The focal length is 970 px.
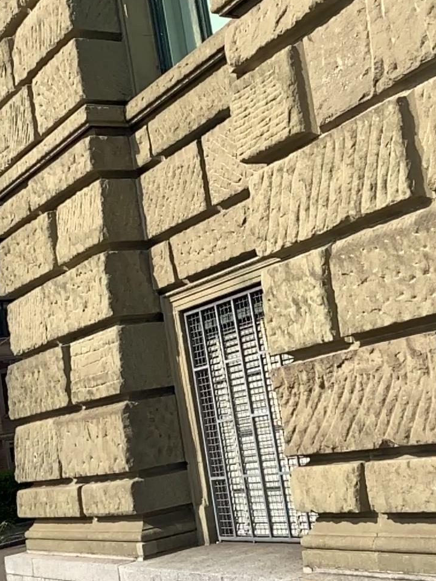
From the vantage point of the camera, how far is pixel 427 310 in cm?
394

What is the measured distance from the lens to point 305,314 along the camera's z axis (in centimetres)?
459

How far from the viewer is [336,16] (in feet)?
14.3

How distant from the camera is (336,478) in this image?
14.7 feet

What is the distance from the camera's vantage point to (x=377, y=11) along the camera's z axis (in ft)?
13.5

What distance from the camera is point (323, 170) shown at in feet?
14.7

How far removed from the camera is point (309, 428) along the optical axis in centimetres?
458

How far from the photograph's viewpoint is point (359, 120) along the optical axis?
4251 millimetres
